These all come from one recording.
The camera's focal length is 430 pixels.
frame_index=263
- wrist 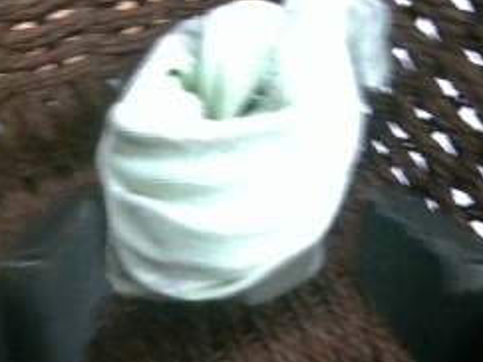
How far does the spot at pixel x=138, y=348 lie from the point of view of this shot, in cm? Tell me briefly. The spot at pixel x=138, y=348 sits about 12.2 centimeters away.
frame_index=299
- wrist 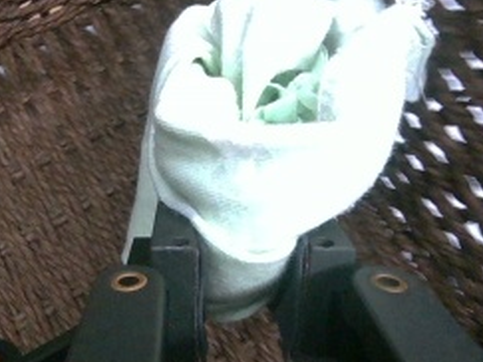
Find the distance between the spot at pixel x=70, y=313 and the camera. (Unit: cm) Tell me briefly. Approximately 15.1 centimeters.
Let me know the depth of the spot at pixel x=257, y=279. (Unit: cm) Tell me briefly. Roughly 8.7 centimeters from the viewpoint.
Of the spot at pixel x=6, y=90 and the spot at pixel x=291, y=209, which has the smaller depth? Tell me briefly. The spot at pixel x=291, y=209, I think.
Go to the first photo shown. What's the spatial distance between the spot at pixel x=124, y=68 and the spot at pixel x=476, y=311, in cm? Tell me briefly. Around 13.3 centimeters.
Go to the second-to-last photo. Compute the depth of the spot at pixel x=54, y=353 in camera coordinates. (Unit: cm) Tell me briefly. Close to 7.0 centimeters.
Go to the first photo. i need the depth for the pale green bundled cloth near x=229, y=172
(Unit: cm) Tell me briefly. 7.6 centimeters from the camera.
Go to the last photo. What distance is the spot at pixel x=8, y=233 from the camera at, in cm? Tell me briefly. The spot at pixel x=8, y=233 sits about 15.7 centimeters away.
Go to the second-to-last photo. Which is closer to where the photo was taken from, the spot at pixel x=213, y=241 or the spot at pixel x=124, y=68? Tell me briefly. The spot at pixel x=213, y=241 is nearer the lens.
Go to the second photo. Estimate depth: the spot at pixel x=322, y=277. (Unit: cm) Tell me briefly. 8.3 centimeters or so.
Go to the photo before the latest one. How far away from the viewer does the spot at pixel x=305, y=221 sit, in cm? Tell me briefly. Looks like 8.4 centimeters.
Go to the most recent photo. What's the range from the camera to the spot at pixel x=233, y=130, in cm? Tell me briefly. Its depth is about 7.5 centimeters.
